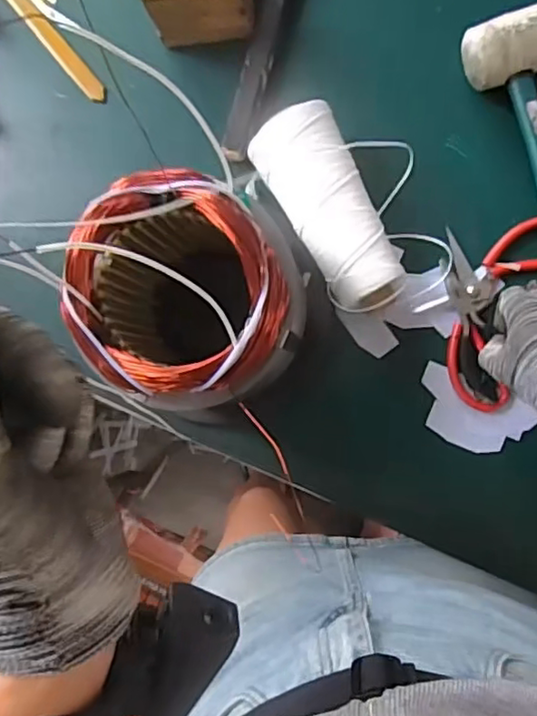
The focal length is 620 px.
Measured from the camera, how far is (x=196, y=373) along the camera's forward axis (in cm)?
39.6

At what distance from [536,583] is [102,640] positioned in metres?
0.466

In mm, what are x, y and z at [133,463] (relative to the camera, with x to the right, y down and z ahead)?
(-274, 222, 1299)

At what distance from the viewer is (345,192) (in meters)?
0.519

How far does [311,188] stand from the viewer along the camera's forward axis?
20.54 inches

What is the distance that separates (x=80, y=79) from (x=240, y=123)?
0.486 feet

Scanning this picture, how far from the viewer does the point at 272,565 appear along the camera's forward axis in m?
0.594

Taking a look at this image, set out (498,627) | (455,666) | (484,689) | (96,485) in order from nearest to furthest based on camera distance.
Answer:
(96,485) → (484,689) → (455,666) → (498,627)

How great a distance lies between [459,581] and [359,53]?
472 mm

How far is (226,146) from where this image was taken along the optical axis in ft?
1.848

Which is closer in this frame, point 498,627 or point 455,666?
point 455,666

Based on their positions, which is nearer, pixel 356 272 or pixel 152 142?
pixel 356 272

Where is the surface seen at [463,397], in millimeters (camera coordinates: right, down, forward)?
(172, 36, 536)

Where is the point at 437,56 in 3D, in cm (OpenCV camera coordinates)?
(15.0, -26.0, 56.8)

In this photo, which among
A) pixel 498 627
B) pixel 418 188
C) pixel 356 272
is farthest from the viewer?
pixel 418 188

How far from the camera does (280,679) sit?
1.259 feet

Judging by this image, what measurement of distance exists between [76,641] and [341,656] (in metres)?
0.236

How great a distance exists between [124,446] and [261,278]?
981 millimetres

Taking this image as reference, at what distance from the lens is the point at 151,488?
127.3 centimetres

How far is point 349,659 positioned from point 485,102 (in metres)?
0.469

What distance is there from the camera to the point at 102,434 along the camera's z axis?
1297 mm

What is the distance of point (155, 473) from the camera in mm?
1279

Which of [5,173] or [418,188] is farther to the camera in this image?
[5,173]
